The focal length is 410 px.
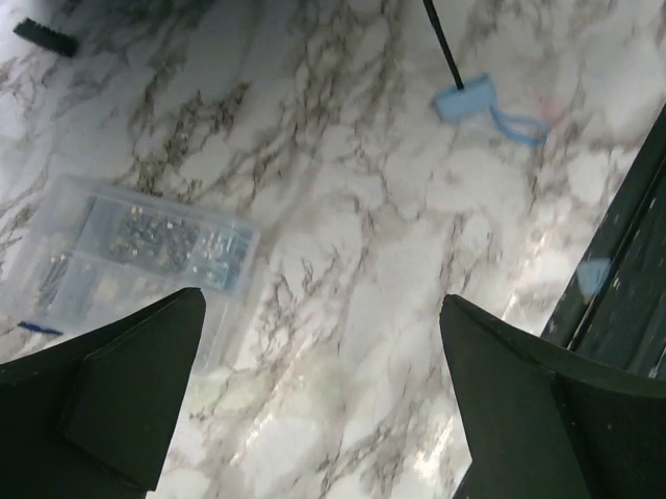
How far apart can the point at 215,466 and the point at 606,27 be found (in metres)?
0.583

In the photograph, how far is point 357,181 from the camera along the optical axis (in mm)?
403

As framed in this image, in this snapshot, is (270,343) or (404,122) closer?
(270,343)

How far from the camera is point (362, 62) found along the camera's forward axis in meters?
0.436

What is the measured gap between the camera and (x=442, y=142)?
408mm

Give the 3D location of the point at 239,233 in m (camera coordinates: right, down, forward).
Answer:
(-0.092, -0.020, 0.390)

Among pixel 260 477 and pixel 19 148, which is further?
pixel 19 148

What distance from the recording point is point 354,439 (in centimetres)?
34.5

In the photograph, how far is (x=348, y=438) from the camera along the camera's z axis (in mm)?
346

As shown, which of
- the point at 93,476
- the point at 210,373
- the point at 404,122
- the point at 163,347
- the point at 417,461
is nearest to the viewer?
the point at 93,476

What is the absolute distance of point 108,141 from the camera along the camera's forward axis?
1.411ft

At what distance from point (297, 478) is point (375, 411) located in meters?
0.086

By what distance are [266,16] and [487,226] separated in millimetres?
338

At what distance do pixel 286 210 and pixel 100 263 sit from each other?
0.186m

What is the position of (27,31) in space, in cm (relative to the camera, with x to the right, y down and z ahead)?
(-35.3, -25.5, 46.3)

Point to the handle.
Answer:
(463, 99)

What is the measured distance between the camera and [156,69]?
0.449 metres

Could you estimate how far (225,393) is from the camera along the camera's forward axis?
0.360 m
